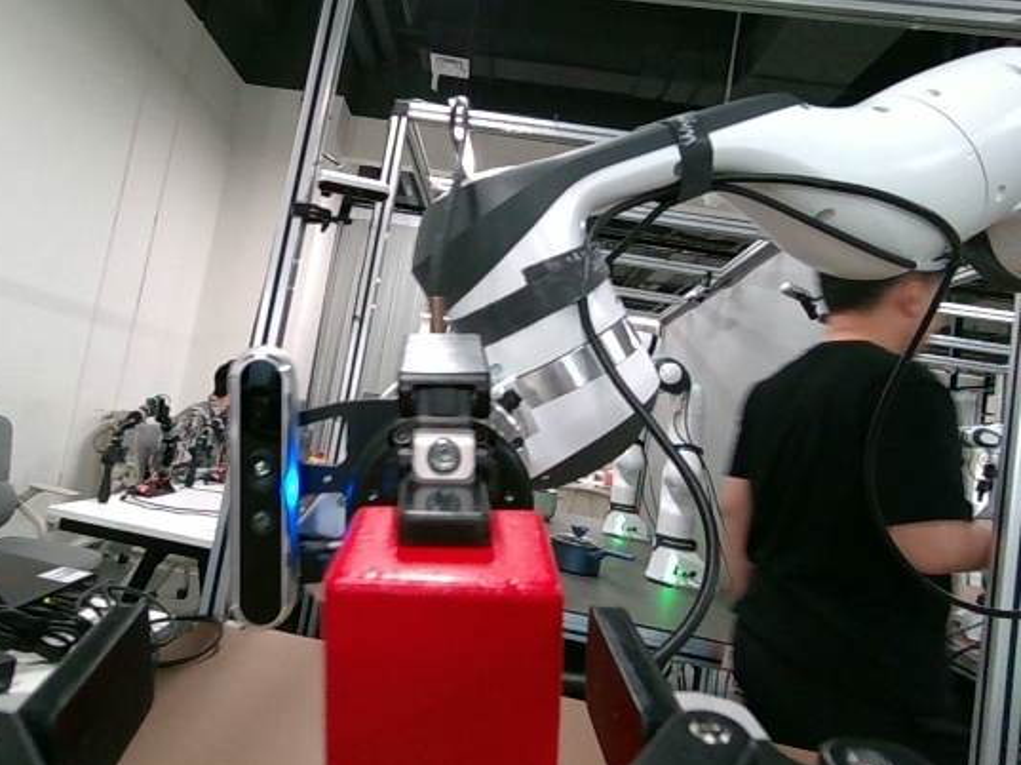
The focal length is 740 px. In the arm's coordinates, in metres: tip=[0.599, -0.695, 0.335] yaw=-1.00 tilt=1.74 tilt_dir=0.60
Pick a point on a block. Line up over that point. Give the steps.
Block: at (442, 657)
Going straight down, the gripper lands at: (372, 620)
Offset right in the picture: about 0.016 m
Offset up in the picture: about -0.015 m
Picture right, in the arm's axes = (cos(yaw), sin(yaw)) = (cos(-1.00), sin(-1.00)) = (0.540, -0.841)
Picture up, in the arm's axes = (-sin(yaw), cos(yaw)) = (0.841, 0.540)
Move = offset right * picture right + offset up * picture up = 0.016 * (0.540, -0.841) + (-0.015) * (0.841, 0.540) = (-0.004, -0.022) m
Goal = tip + move = (0.599, -0.695) + (-0.004, -0.022) = (0.595, -0.717) m
Length of the move = sqrt((-0.004)^2 + (-0.022)^2) = 0.022 m
Lined up before the move (within 0.02 m)? 0.022 >= 0.02, so no
